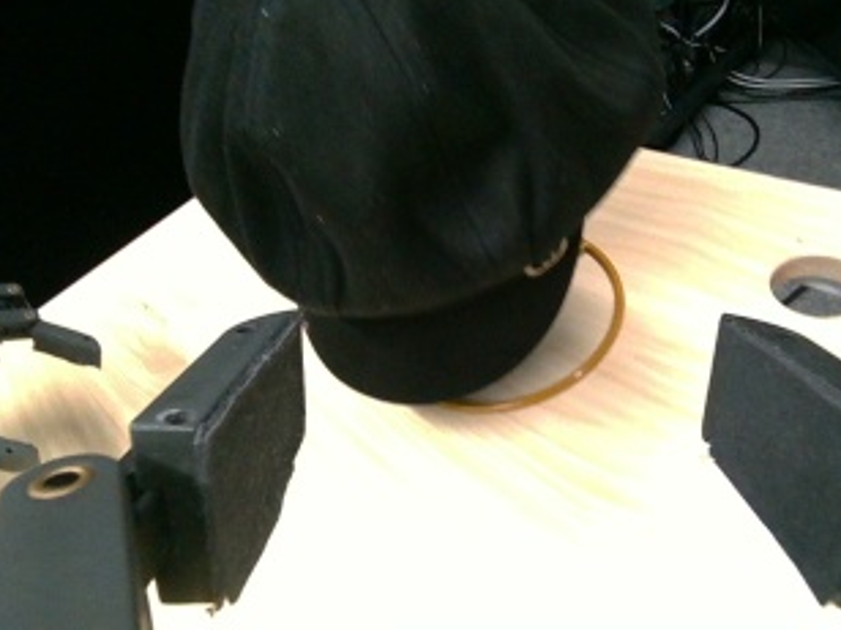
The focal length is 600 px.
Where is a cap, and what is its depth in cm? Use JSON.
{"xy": [416, 151], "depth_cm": 20.1}
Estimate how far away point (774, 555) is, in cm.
25.2
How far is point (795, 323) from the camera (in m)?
0.32
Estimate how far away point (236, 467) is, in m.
0.07
